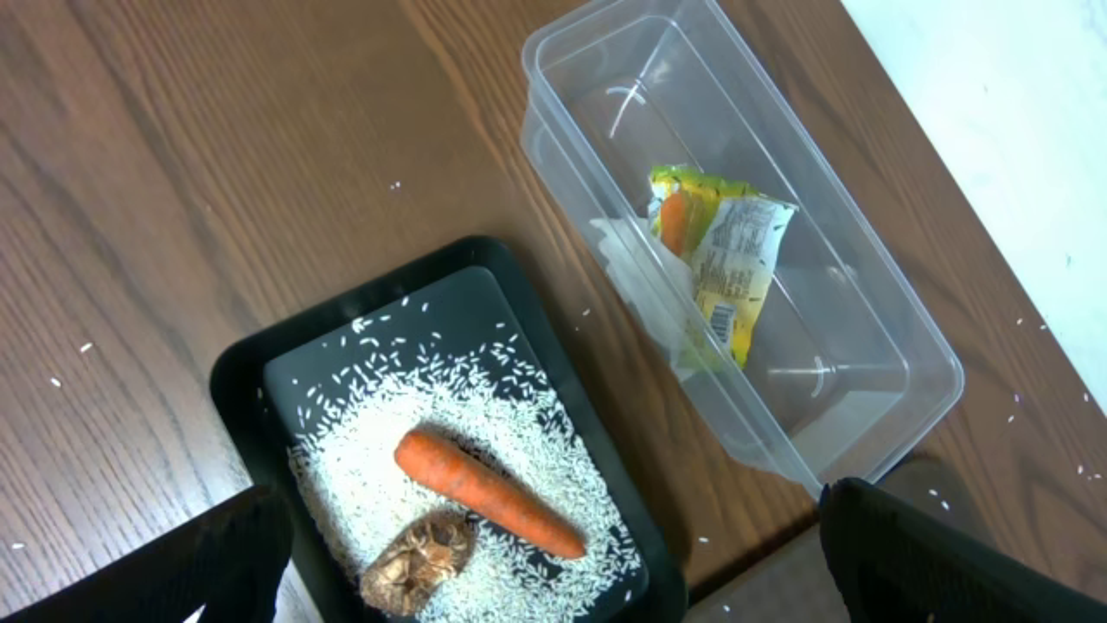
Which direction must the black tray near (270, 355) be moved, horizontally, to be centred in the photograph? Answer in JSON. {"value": "right"}
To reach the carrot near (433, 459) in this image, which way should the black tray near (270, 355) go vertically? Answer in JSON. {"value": "down"}
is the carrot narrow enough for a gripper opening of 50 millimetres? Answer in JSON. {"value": true}
